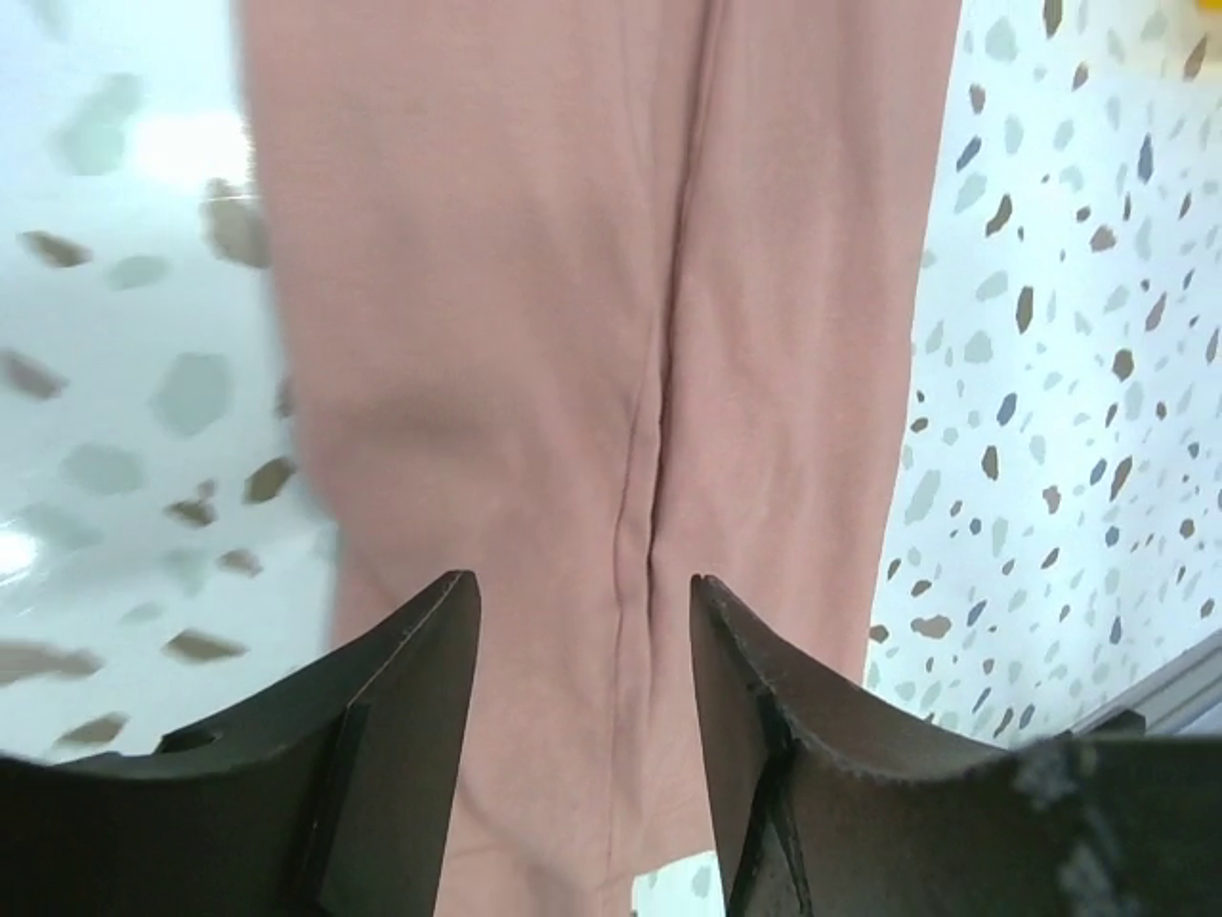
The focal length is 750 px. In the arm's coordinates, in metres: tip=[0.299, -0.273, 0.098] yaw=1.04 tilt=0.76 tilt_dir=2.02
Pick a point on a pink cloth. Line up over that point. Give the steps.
Pink cloth: at (596, 243)
Spot straight below the gripper: (461, 492)
Gap right in the image ≈ 0.042 m
Gap up in the image ≈ 0.071 m
Image right, in the arm's axes = (cos(yaw), sin(yaw)) = (cos(1.04), sin(1.04)) = (0.506, 0.862)
Image up, in the arm's axes = (-sin(yaw), cos(yaw)) = (-0.862, 0.506)
Move = gap right * image right + gap up * image up = 0.042 * (0.506, 0.862) + 0.071 * (-0.862, 0.506) = (-0.040, 0.072) m
Target = tip + move = (0.299, -0.273) + (-0.040, 0.072) = (0.259, -0.201) m
Distance to move = sqrt((-0.040)^2 + 0.072^2) = 0.082 m
Lined up already (within 0.02 m)? 0.082 >= 0.02, so no
